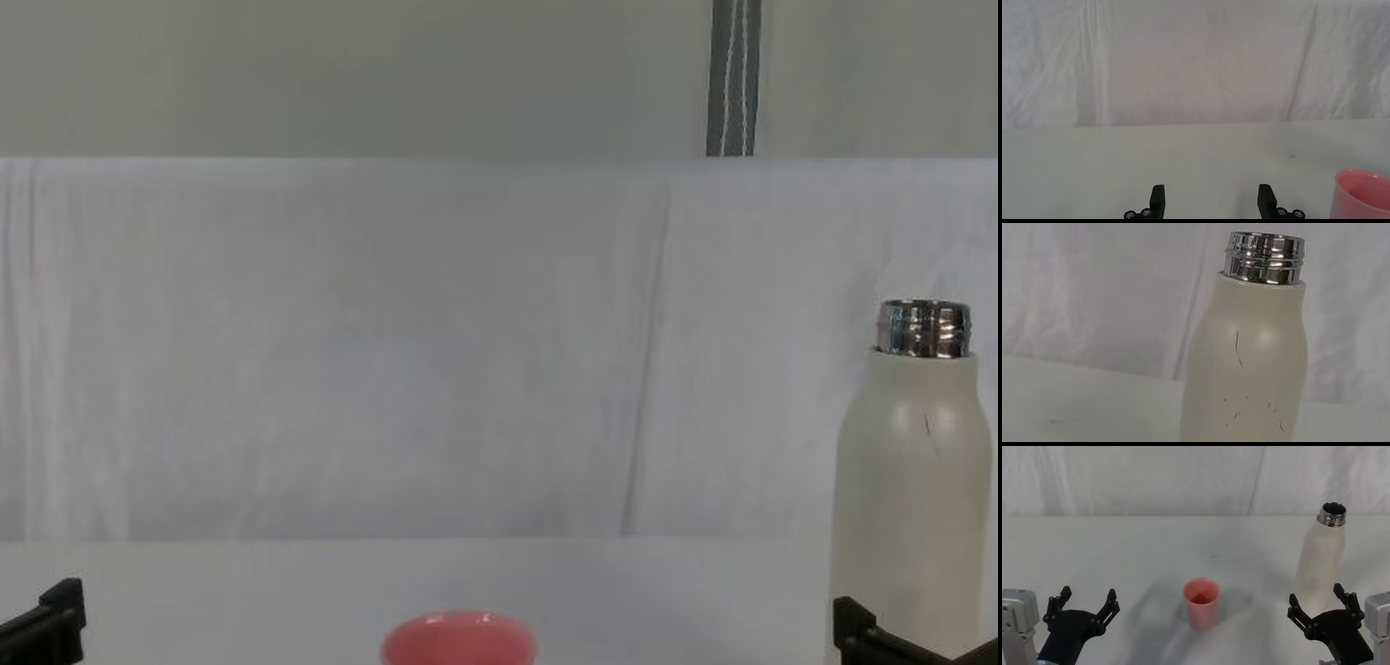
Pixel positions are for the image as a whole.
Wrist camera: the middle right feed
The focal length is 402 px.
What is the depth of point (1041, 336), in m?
0.678
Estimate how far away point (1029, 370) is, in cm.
58.0
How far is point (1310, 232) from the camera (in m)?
0.537
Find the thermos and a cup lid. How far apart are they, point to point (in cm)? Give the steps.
Thermos: pixel (1239, 428), depth: about 20.8 cm
Cup lid: pixel (1265, 259), depth: about 19.5 cm
Difference across the image: about 8.5 cm
Depth difference = 20.8 - 19.5 = 1.3 cm
Straight-line distance = sqrt(difference across the image^2 + depth difference^2) = sqrt(8.5^2 + 1.3^2) = 8.6 cm
